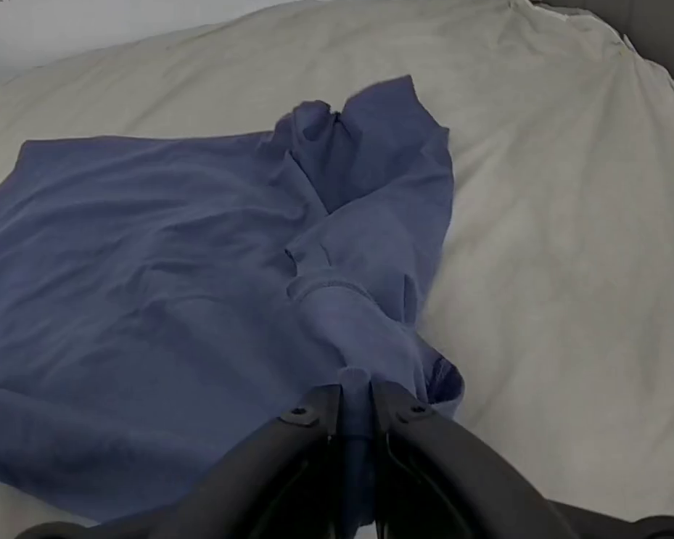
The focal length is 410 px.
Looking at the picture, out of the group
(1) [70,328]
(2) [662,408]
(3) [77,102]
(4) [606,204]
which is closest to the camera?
(2) [662,408]

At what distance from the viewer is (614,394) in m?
0.199

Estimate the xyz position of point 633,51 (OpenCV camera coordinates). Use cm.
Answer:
(43.8, -30.7, 44.1)

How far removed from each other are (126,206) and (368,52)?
1.400 ft

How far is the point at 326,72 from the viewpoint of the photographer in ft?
1.720

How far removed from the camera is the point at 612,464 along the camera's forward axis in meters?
0.175

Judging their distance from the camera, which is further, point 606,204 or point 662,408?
point 606,204

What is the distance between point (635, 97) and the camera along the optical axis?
0.370m

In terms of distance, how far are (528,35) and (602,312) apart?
0.538 meters

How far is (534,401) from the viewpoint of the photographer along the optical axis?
0.684 feet

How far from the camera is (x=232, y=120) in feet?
1.496

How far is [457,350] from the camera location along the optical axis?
239 mm

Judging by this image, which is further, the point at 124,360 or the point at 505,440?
the point at 124,360

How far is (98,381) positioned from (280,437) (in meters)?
0.197

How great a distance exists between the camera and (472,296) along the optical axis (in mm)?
261

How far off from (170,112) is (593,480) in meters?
0.579

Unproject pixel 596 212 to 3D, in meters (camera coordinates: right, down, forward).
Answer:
(0.208, -0.041, 0.286)

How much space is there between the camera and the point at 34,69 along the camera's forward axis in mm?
912

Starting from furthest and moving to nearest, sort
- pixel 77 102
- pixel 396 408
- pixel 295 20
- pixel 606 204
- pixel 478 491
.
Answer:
pixel 295 20 > pixel 77 102 > pixel 606 204 > pixel 396 408 > pixel 478 491

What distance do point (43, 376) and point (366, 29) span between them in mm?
702

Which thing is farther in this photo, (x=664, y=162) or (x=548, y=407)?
(x=664, y=162)

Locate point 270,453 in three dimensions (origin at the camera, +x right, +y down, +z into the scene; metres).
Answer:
(-0.013, 0.037, 0.078)

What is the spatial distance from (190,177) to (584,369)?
0.335 metres
